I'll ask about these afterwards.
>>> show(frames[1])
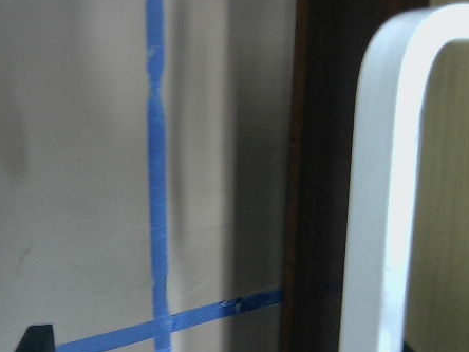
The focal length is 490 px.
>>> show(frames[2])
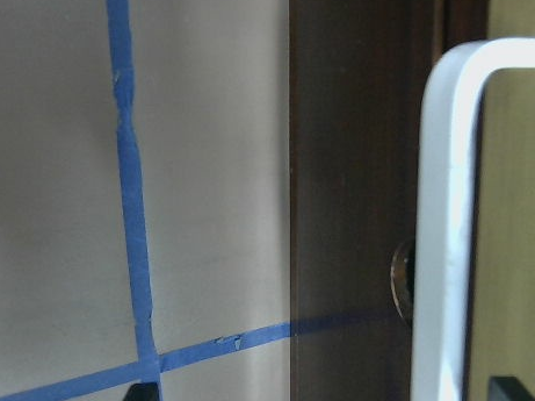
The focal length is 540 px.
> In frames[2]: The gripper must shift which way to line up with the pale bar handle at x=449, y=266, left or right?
Right
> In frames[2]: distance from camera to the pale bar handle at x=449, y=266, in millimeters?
155 millimetres
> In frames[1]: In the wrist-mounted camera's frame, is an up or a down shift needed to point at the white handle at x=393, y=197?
Up
